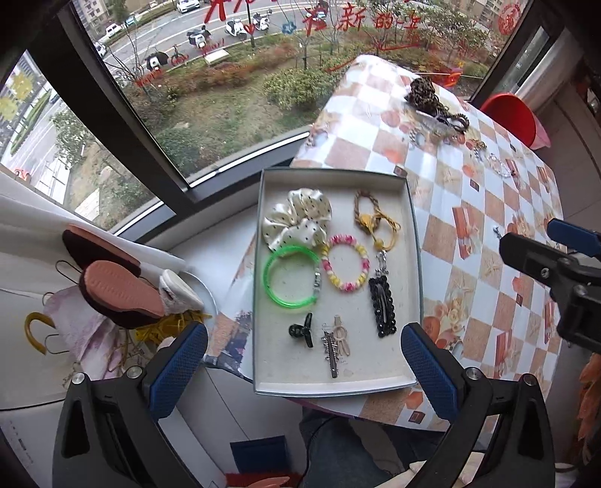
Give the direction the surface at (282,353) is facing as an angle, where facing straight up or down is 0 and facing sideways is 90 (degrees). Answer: 1
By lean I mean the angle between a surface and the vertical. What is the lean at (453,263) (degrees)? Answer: 90
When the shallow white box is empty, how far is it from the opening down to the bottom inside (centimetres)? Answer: 2.6
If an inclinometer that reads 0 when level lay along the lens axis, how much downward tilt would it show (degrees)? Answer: 74
